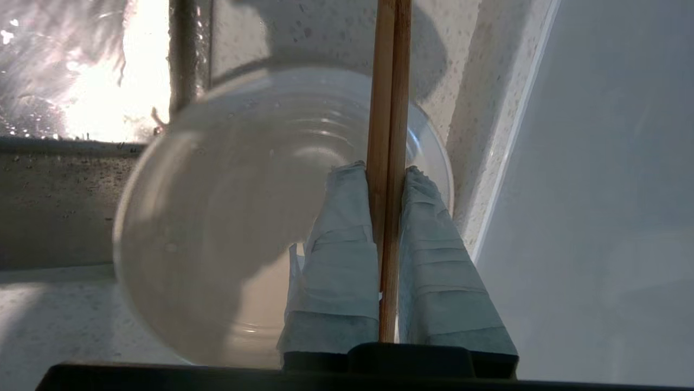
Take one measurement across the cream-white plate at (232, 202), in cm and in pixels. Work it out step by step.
Physical span ≈ 16.9 cm
Opposite edges: (172, 349), (288, 69)
Span in pixels = √((288 - 172)² + (349 - 69)²) = 303 px
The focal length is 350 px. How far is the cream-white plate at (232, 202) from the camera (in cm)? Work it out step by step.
Distance from the camera = focal length · physical span / span in pixels = 350 · 16.9 / 303 = 19.5 cm
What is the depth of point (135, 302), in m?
0.180
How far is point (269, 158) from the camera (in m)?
0.207
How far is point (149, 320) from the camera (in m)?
0.188
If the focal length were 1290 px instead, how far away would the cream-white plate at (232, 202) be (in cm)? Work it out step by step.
Distance from the camera = focal length · physical span / span in pixels = 1290 · 16.9 / 303 = 72.0 cm
